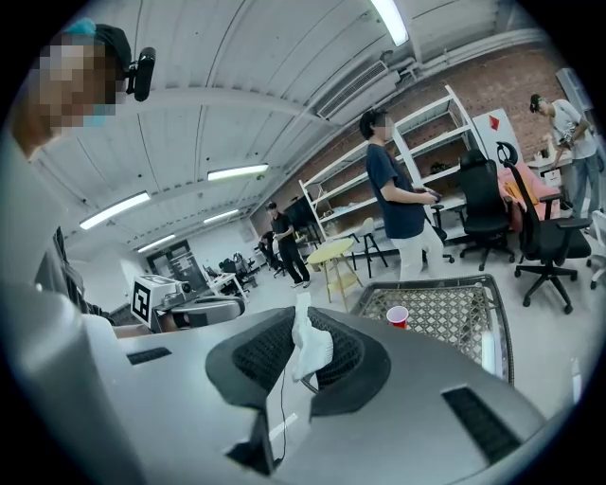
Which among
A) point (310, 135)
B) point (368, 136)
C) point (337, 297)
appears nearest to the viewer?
point (368, 136)

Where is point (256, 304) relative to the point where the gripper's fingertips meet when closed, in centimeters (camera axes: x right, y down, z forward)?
(-104.0, 138.2, 285.1)

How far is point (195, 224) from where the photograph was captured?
477.1cm

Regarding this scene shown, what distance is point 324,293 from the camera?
222.8cm

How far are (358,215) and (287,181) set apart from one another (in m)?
2.511

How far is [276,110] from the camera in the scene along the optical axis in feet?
5.135

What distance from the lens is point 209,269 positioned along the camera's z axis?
3891mm

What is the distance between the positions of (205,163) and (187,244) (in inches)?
177.53

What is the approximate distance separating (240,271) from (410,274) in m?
4.789

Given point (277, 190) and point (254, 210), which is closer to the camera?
point (277, 190)

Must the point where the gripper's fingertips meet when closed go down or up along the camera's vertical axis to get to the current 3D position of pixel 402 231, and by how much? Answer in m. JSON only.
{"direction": "up", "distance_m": 0.114}

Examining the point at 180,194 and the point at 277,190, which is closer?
the point at 180,194

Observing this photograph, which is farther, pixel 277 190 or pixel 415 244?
pixel 277 190

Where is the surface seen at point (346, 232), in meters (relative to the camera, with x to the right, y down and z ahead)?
(0.880, -0.160, 2.851)

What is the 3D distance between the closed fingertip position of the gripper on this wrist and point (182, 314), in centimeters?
18.0

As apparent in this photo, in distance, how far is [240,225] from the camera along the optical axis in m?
5.842

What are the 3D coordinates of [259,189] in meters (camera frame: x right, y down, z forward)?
(-1.648, -1.932, 5.185)

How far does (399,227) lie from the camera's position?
2.904 feet

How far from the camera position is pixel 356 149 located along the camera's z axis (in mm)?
1952

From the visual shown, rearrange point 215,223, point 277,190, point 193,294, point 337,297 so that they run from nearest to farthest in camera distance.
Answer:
point 193,294 → point 337,297 → point 277,190 → point 215,223

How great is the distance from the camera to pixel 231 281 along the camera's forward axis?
3964 millimetres

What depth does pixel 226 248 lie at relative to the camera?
5.491 m

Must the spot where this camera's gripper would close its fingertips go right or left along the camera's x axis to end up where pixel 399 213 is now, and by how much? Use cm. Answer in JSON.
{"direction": "right", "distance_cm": 65.3}

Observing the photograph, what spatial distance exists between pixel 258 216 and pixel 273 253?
2307 mm

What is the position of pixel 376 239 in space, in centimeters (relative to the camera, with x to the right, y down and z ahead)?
(151.5, -2.5, 276.6)

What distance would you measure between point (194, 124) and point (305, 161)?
2675mm

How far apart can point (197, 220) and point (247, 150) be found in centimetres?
344.1
